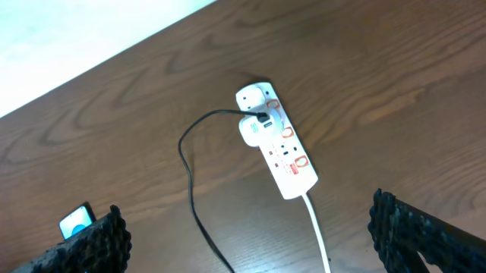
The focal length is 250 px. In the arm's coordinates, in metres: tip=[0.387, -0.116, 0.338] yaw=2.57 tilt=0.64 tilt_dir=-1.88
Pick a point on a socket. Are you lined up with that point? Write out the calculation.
Socket: at (277, 145)
Where the gripper would land if it went straight down: (279, 192)
Error right in the picture ≈ -0.001 m
Error up in the picture ≈ 0.078 m
Picture right, in the arm's axes = (cos(yaw), sin(yaw)) = (cos(2.57), sin(2.57)) = (-0.841, 0.541)
Picture up, in the arm's axes = (-sin(yaw), cos(yaw)) = (-0.541, -0.841)
Move = error right × picture right + error up × picture up = -0.001 × (-0.841, 0.541) + 0.078 × (-0.541, -0.841) = (-0.041, -0.066) m
Goal = tip + move = (0.387, -0.116) + (-0.041, -0.066) = (0.346, -0.182) m
Length of the move = √((-0.041)² + (-0.066)²) = 0.078 m
Lined up (within 0.02 m)? 0.078 ≥ 0.02, so no
